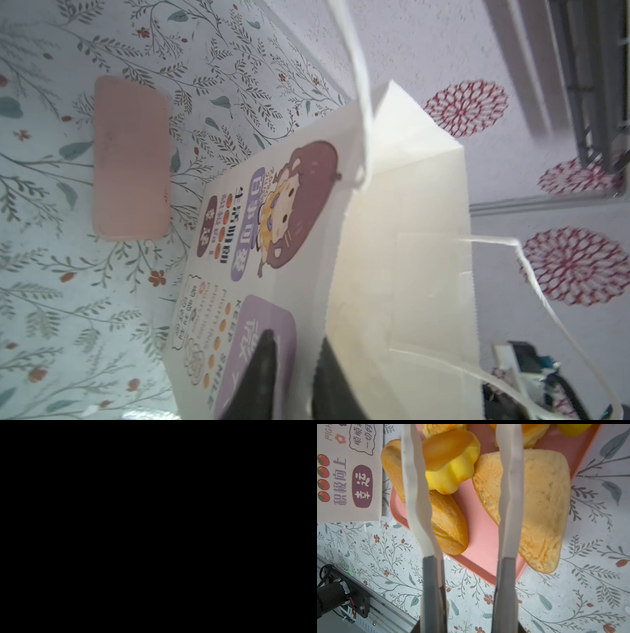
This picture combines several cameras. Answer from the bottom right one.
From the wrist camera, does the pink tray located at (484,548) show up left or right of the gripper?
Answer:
Right
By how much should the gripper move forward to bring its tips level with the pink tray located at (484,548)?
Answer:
Approximately 13.6 cm
